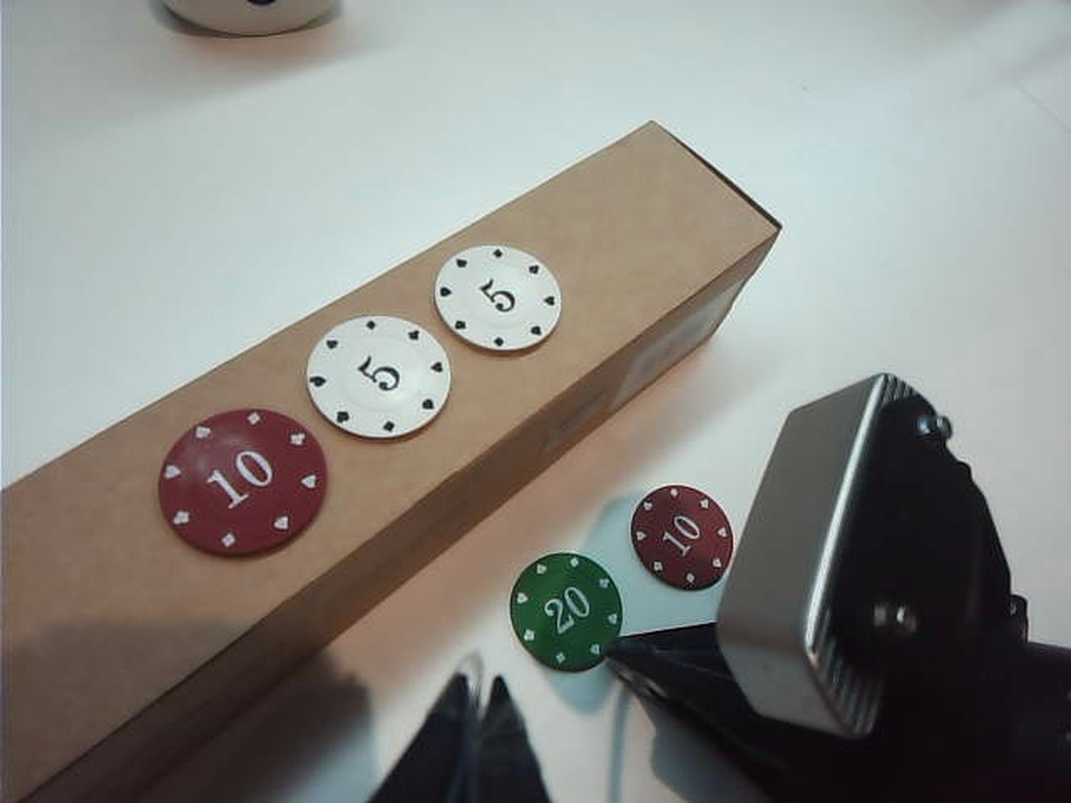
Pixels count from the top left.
How far should the jaws open to grab the green chip?
3.8 centimetres

Can you tell how far the green chip is from the camera?
25.8 centimetres

